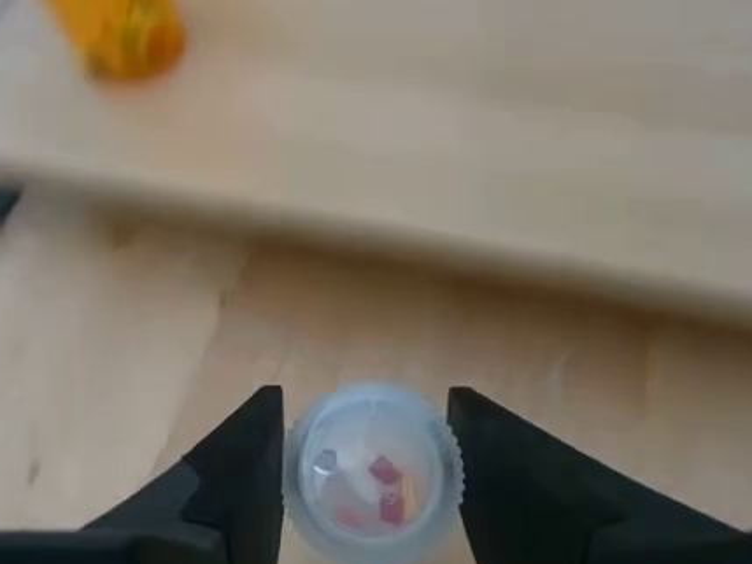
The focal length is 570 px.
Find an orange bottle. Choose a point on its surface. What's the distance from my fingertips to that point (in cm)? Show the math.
Where the fingertips would meet: at (365, 419), depth ≈ 11.0 cm
Orange bottle: at (123, 32), depth ≈ 17.7 cm
Forward = object depth - fingertip depth = 17.7 - 11.0 = 6.7 cm
Right of the fingertips ≈ -7.0 cm
Down from the fingertips ≈ -11.0 cm
Distance = sqrt(forward^2 + right^2 + down^2) = sqrt(6.7^2 + (-7.0)^2 + (-11.0)^2) = 14.7 cm
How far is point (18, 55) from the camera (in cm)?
20.7
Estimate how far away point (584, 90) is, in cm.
17.8
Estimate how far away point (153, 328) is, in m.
0.205
